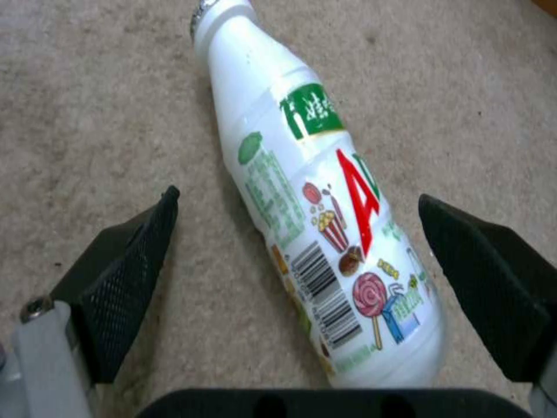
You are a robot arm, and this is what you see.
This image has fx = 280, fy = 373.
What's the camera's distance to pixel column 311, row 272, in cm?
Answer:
10.5 centimetres
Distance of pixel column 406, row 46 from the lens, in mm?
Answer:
265 millimetres
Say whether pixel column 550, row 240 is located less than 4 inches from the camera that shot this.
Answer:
Nope
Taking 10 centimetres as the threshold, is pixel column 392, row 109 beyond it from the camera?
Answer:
Yep
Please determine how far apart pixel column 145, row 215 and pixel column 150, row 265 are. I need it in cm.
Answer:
1.4 centimetres
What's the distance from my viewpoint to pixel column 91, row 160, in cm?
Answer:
12.4 centimetres
